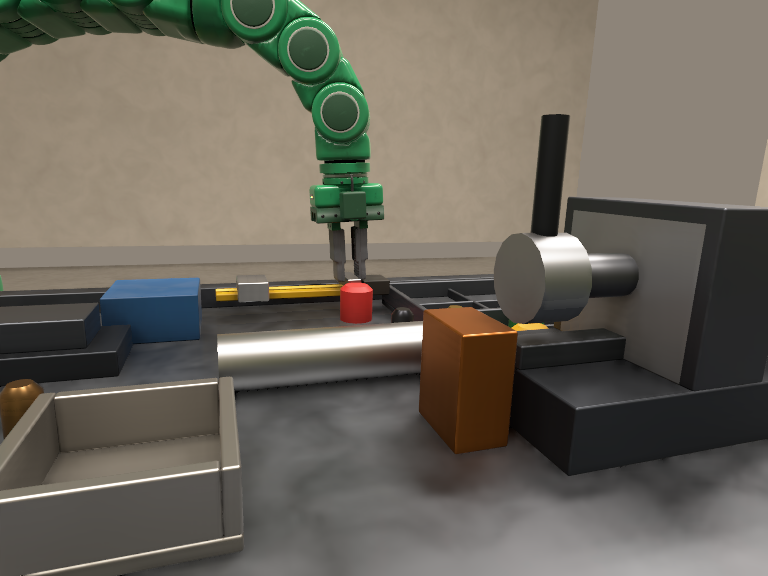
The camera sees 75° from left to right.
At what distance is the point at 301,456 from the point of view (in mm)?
351

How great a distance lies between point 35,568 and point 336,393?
10.05 inches

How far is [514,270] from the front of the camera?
15.24 inches

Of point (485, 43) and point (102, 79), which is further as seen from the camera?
point (485, 43)

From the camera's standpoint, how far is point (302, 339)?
0.451 meters

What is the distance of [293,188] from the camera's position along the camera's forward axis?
736.8 cm

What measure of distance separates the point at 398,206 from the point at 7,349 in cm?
762.8

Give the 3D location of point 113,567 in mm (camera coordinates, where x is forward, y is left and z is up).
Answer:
(241, 130, -134)

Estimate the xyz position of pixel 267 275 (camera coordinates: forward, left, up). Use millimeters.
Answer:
(5202, 1208, 130)

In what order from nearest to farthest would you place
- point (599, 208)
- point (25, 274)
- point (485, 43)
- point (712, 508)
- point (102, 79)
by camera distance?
point (712, 508) < point (599, 208) < point (25, 274) < point (102, 79) < point (485, 43)

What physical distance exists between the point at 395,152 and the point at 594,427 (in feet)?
25.310

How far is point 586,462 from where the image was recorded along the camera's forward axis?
33.8 centimetres

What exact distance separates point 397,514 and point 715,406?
0.250 metres

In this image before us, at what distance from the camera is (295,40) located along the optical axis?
1.999 ft

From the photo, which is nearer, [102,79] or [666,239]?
[666,239]

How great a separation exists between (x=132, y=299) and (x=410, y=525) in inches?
16.29

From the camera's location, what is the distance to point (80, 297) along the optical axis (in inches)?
26.21

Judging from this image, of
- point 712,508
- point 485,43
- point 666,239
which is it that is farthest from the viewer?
point 485,43

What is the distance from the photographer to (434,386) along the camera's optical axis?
387 millimetres

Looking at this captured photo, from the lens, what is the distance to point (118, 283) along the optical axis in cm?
61.4

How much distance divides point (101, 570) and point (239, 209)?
7.328 m

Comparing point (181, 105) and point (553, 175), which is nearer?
point (553, 175)

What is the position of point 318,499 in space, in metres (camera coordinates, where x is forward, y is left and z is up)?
(0.305, 0.040, -0.129)
